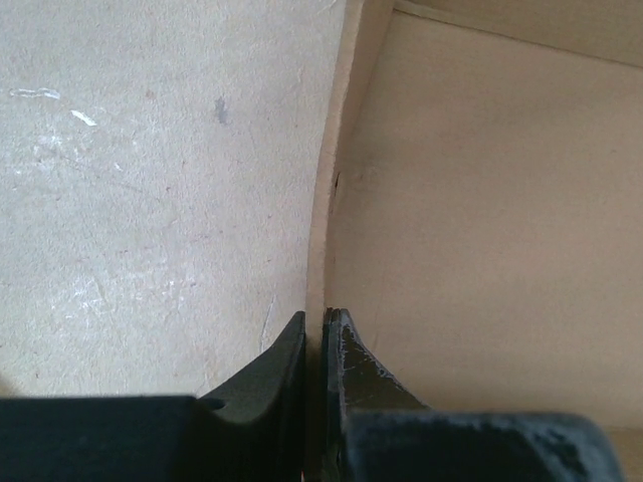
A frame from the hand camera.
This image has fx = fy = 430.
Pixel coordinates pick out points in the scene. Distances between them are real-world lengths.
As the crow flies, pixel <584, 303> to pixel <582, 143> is 3 inches.
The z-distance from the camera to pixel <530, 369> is 7 inches.
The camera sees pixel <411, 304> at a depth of 7 inches.
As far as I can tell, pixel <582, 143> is 8 inches from the camera.
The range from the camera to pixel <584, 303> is 8 inches.
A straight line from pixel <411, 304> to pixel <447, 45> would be 5 inches long.
